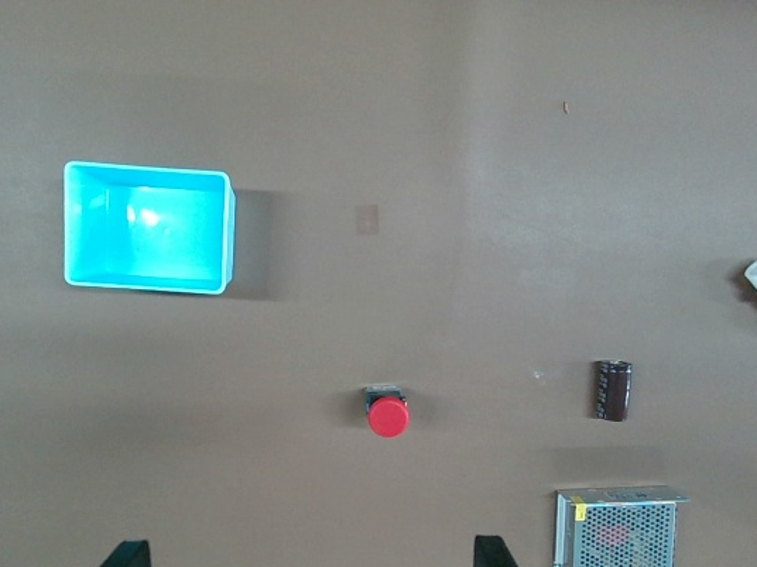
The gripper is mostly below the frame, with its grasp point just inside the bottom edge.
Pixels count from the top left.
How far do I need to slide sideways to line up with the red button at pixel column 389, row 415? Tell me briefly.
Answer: About 4.6 centimetres to the right, I think.
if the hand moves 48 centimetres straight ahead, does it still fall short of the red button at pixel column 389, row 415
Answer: no
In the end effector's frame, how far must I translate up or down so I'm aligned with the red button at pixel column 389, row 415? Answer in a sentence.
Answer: The gripper should go 3.4 centimetres down.
